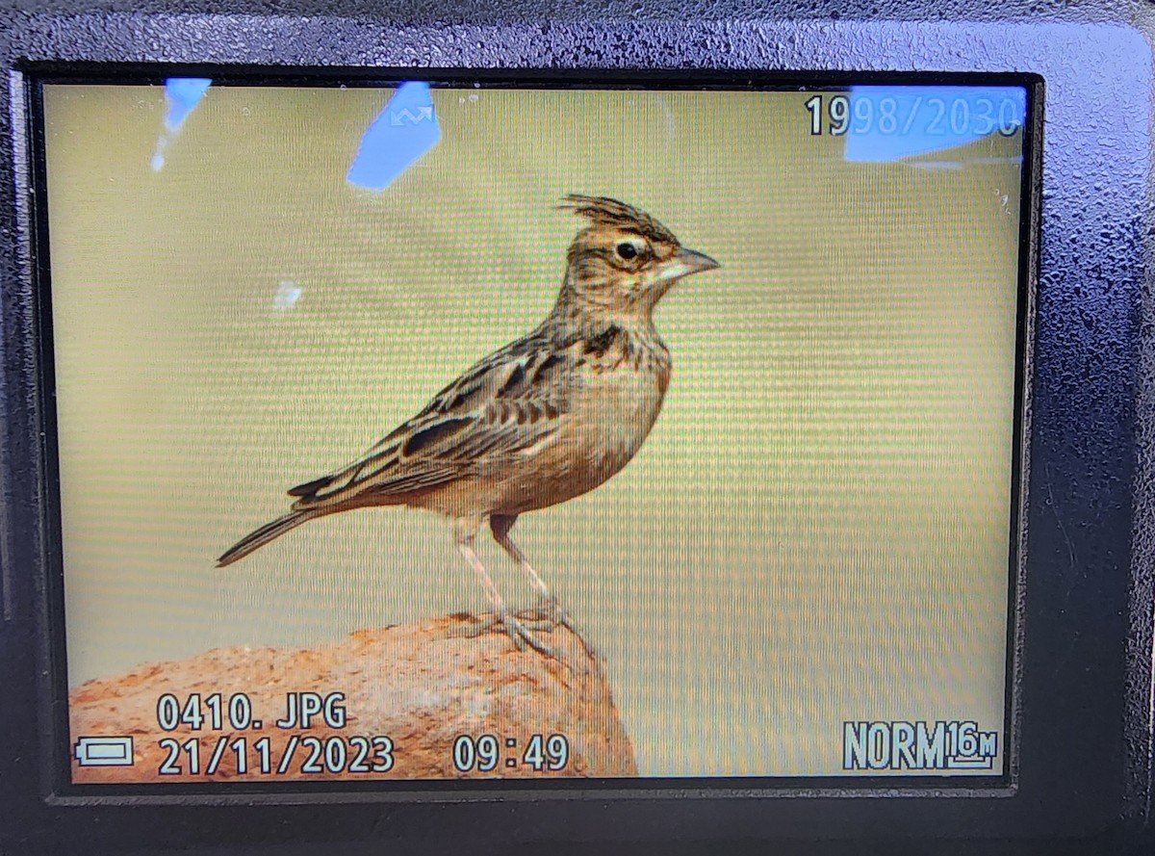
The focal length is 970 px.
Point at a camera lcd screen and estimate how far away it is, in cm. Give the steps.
Position in the image: (535, 429)
Edge pixels: (50, 429), (1020, 429)
Span in pixels = 1020 - 50 = 970 px
Physical span ≈ 6.1 cm
Depth = focal length × physical span / span in pixels = 970 × 6.1 / 970 = 6.1 cm
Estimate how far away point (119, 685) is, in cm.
6.1
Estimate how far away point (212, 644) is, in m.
0.061
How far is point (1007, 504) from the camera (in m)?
0.061
